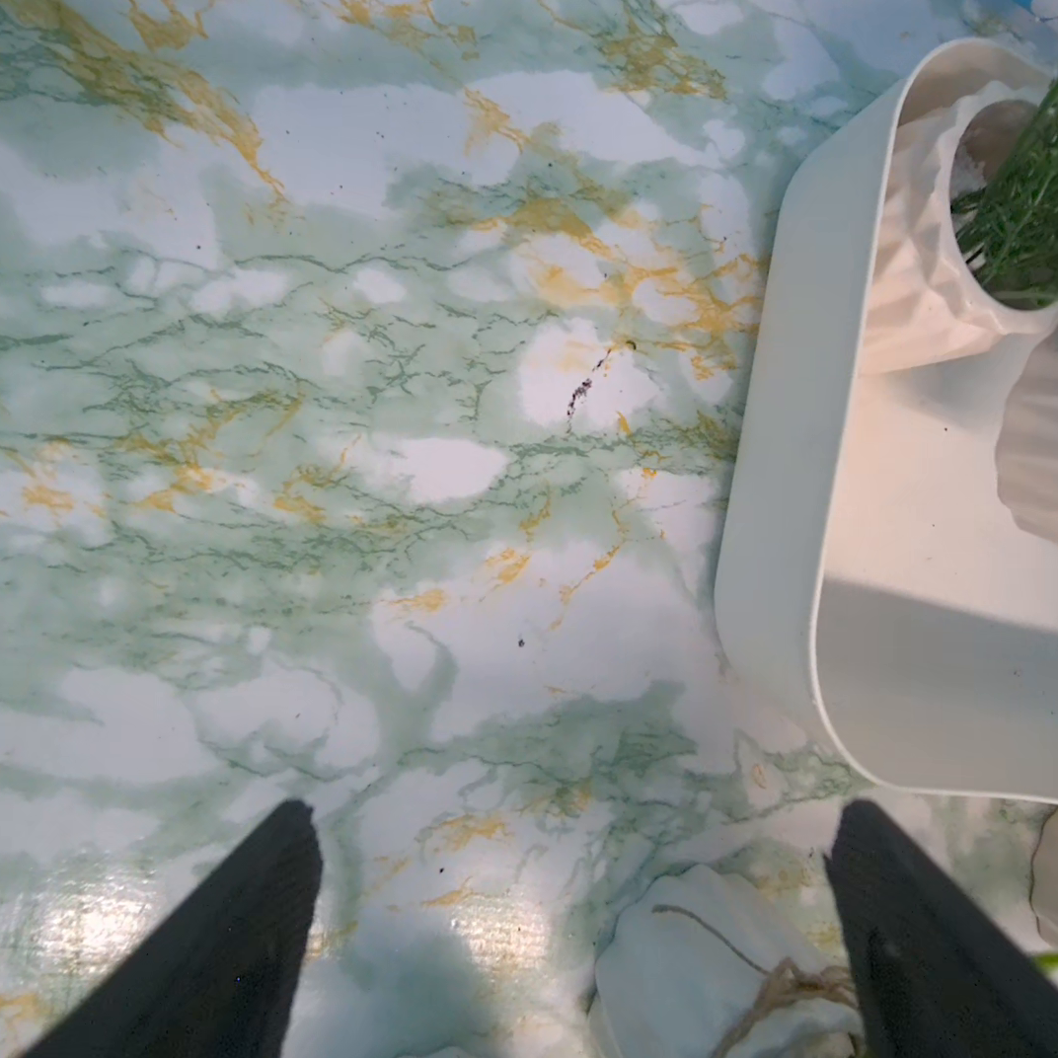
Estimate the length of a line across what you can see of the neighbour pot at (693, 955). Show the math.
Actual size ~ 9.0 cm
Edge pixels: (589, 1022), (815, 947)
Size in pixels = sqrt((815 - 589)**2 + (1022 - 947)**2) = 238 px
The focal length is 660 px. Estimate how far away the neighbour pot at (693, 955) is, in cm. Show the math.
Depth = focal length * actual size / size in pixels = 660 * 9.0 / 238 = 25.0 cm
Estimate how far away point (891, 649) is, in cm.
32.4
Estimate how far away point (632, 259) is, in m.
0.275
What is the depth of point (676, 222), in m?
0.282
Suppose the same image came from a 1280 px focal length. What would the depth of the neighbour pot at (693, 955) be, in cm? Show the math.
Depth = focal length * actual size / size in pixels = 1280 * 9.0 / 238 = 48.4 cm
